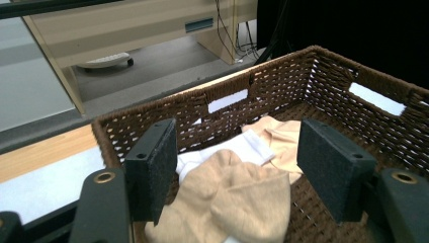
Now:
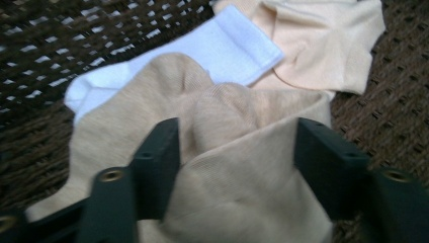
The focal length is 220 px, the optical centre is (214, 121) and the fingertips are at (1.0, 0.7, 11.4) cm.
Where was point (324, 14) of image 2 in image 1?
[294, 137]
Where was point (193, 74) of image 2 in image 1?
[234, 158]
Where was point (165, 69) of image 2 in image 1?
[222, 155]
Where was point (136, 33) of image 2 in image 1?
[204, 138]
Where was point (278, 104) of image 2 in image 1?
[269, 174]
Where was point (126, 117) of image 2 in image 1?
[206, 173]
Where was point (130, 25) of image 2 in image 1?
[203, 135]
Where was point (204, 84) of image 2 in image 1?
[238, 163]
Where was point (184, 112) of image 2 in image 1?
[229, 173]
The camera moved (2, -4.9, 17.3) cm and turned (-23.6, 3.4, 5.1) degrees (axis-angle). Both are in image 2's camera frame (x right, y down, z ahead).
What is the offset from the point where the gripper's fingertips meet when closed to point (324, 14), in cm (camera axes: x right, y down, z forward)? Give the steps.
Match in image 1: (294, 137)
Lens distortion: small
With the camera's turn undone = (294, 137) rotated by (23.6, -3.4, -5.1) degrees = (281, 37)
Disparity in x = 281 - 324 = -43 px
Pixels from centre = 281 - 214 = 67 px
Depth = (focal length * move right - pixels from centre * move ahead) / disparity = (220 * 2 - 67 * 17.3) / (-43) = (440 - 1159.1) / (-43) = -719.1 / (-43) = 16.7 cm
Right of the camera = (x - centre x) * depth / focal length = (324 - 214) * 16.7 / 220 = 8.3 cm
Down from the camera = (y - centre y) * depth / focal length = (14 - 121) * 16.7 / 220 = -8.1 cm
From the fingertips = (right, down, depth) - fingertips = (8.3, -8.1, 16.7) - (1.0, 0.7, 11.4) = (7.3, -8.8, 5.3) cm
Would closing now pinch that exact spot? no
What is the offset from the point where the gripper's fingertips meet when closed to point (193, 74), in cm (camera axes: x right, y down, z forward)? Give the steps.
Match in image 1: (234, 158)
Lens distortion: small
With the camera's turn undone = (234, 158) rotated by (23.6, -3.4, -5.1) degrees = (220, 65)
Disparity in x = 220 - 193 = 27 px
Pixels from centre = 220 - 214 = 6 px
Depth = (focal length * move right - pixels from centre * move ahead) / disparity = (220 * 2 - 6 * 17.3) / 27 = (440 - 103.8) / 27 = 336.2 / 27 = 12.5 cm
Right of the camera = (x - centre x) * depth / focal length = (193 - 214) * 12.5 / 220 = -1.2 cm
Down from the camera = (y - centre y) * depth / focal length = (74 - 121) * 12.5 / 220 = -2.7 cm
From the fingertips = (right, down, depth) - fingertips = (-1.2, -2.7, 12.5) - (1.0, 0.7, 11.4) = (-2.2, -3.4, 1.1) cm
Would closing now pinch that exact spot? no
